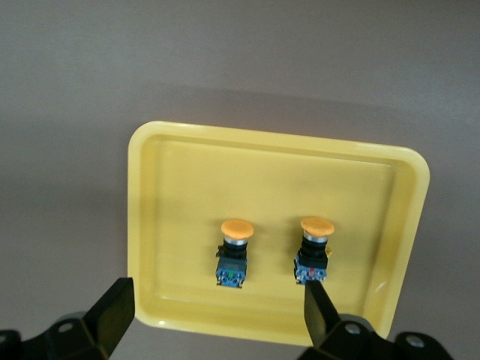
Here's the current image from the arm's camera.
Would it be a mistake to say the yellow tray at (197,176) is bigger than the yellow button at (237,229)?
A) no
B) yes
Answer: A) no
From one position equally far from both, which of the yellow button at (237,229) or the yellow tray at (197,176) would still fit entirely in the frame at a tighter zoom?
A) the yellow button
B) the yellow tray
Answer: A) the yellow button
